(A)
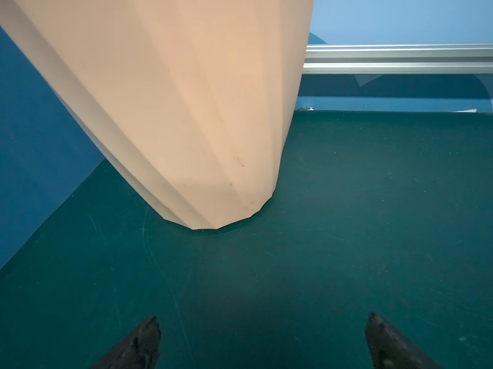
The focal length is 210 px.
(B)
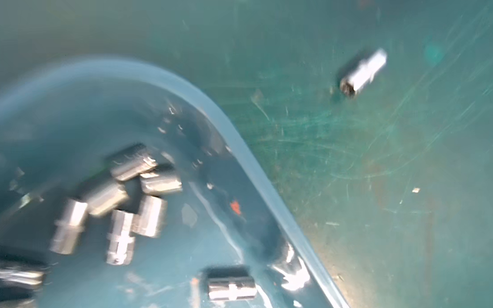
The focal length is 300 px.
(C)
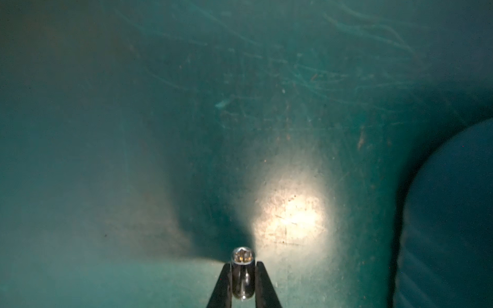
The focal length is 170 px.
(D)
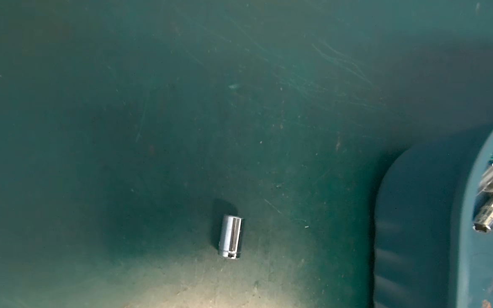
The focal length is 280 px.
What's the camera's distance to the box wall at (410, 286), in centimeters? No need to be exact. 14 cm
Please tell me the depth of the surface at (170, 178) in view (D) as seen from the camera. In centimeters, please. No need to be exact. 14 cm
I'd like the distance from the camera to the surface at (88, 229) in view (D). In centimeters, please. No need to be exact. 13 cm
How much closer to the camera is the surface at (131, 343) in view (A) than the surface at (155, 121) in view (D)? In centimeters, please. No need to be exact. 7 cm
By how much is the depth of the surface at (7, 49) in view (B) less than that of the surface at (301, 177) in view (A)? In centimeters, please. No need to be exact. 9 cm
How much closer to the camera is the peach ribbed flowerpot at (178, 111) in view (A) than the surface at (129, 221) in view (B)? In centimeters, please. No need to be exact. 3 cm
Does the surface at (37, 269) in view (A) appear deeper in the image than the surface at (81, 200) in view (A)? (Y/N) N
